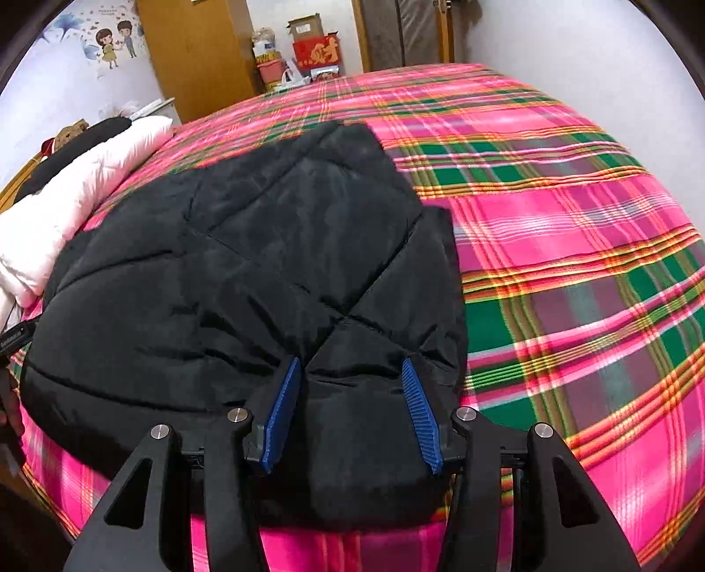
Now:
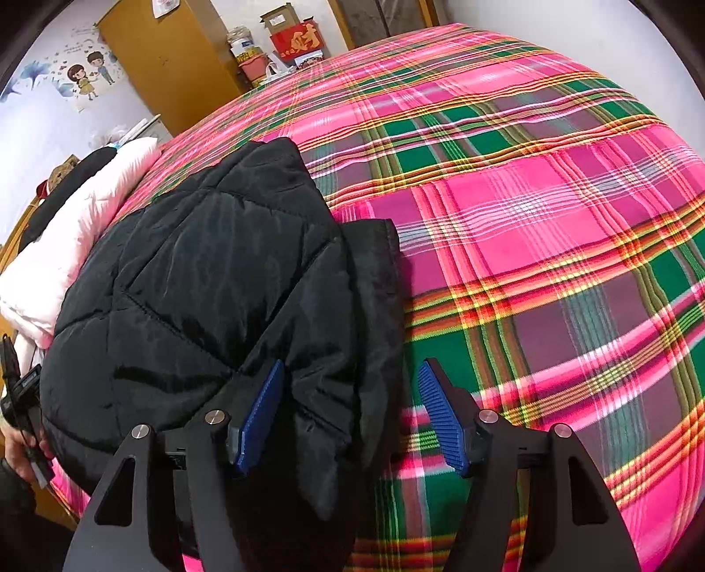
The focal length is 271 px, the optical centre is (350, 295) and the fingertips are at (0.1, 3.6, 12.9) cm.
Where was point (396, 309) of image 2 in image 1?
[458, 278]
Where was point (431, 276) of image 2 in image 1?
[471, 261]
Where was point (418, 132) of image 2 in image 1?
[450, 156]
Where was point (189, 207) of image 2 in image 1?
[283, 168]
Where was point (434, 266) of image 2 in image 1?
[472, 255]
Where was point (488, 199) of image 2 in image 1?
[508, 215]
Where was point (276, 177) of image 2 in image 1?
[369, 155]
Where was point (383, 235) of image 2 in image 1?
[445, 222]
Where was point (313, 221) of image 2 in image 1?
[410, 198]
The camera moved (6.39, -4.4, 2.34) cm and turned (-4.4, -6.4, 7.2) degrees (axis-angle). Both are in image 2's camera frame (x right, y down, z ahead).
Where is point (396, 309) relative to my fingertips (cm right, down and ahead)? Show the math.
Same point in image 1: (458, 278)
Lens distortion: too large to triangulate
Depth by eye: about 13.6 cm
Right of the camera = (x - centre x) * depth / focal length = (396 - 350) * 13.6 / 271 = 2.3 cm
Down from the camera = (y - centre y) * depth / focal length = (309 - 295) * 13.6 / 271 = 0.7 cm
From the fingertips = (right, down, depth) - fingertips = (2.3, 0.7, 13.6) - (0.1, 3.6, 12.9) = (2.2, -2.9, 0.7) cm
Would the fingertips close on that exact spot? no
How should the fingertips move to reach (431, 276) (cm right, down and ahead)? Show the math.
Same point in image 1: (471, 261)
Lens distortion: too large to triangulate
Depth by eye: about 16.7 cm
Right of the camera: about 5.2 cm
Down from the camera: about -1.2 cm
From the fingertips = (right, down, depth) - fingertips = (5.2, -1.2, 16.7) - (0.1, 3.6, 12.9) = (5.1, -4.8, 3.8) cm
Would the fingertips close on that exact spot? no
